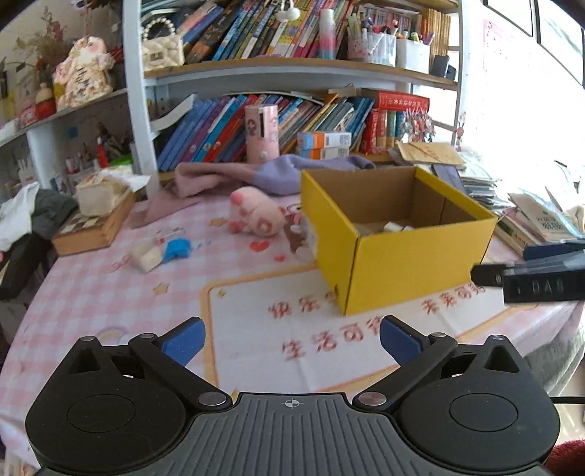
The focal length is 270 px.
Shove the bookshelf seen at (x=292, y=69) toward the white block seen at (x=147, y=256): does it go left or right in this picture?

Left.

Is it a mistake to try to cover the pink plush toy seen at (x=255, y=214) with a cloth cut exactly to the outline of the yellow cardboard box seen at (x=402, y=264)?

No.

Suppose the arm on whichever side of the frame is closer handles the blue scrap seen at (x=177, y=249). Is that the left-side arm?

Yes.

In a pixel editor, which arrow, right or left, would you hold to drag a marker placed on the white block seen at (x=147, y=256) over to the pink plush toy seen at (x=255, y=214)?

Right.

